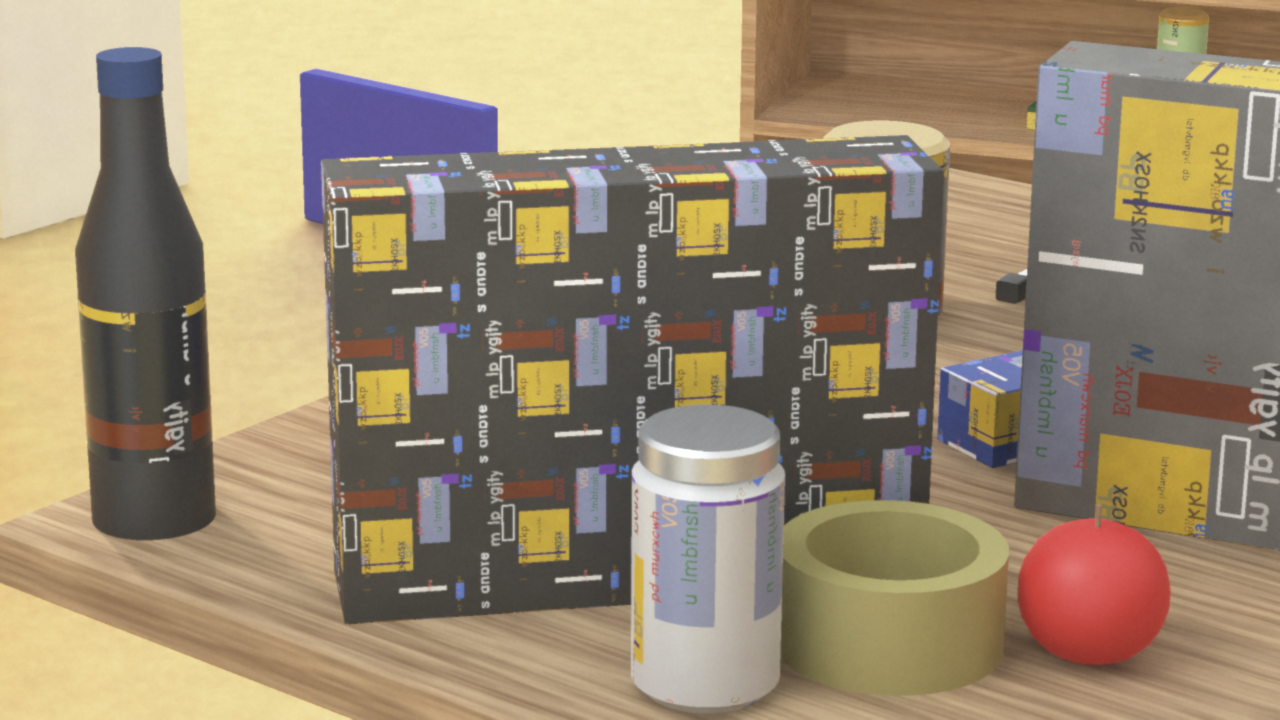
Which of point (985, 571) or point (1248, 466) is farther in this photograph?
point (1248, 466)

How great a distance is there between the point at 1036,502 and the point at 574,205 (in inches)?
12.41

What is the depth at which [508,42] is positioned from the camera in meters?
5.942

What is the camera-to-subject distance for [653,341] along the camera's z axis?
4.127ft

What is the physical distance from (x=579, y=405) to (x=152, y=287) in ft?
0.709

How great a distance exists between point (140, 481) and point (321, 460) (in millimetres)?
132

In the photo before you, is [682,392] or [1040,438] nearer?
[682,392]

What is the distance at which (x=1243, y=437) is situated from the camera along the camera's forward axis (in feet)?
4.435

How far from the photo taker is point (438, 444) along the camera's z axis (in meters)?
1.256

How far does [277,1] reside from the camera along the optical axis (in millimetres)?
6293

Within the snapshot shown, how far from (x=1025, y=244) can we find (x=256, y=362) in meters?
2.394

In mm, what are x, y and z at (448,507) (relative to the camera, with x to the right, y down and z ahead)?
(-85, 66, 1267)

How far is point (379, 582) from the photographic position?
4.177ft

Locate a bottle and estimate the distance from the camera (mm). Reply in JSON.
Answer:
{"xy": [143, 320], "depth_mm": 1328}

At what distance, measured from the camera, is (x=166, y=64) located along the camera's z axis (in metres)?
4.823

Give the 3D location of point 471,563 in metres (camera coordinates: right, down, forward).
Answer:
(-0.076, 0.091, 1.278)

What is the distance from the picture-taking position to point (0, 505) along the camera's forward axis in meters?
3.575

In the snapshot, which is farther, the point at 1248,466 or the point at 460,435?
the point at 1248,466
